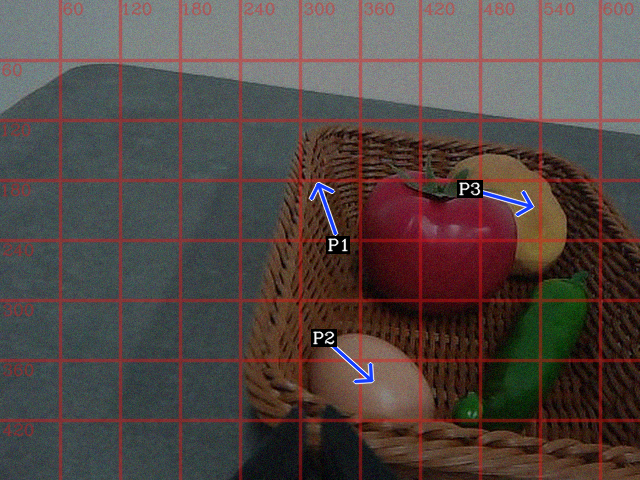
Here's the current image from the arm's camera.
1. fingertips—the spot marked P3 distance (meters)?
0.276 m.
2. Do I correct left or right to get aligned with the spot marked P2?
Right.
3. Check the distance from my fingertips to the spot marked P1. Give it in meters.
0.268 m.
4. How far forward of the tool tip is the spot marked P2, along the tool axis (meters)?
0.107 m.
